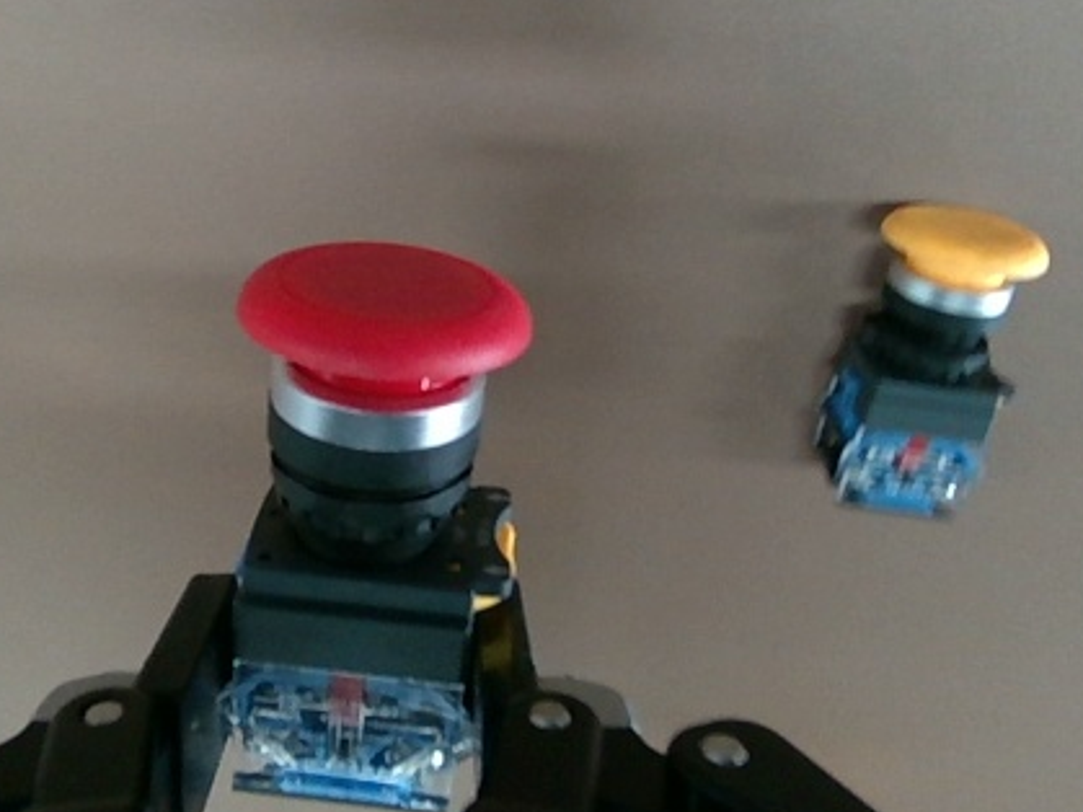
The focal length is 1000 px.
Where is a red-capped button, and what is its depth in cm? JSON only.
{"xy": [381, 321], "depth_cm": 13.2}
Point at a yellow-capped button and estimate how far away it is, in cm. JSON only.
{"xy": [955, 246], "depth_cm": 24.9}
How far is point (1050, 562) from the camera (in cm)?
30.8
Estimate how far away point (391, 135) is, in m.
0.28
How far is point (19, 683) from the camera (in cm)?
36.6
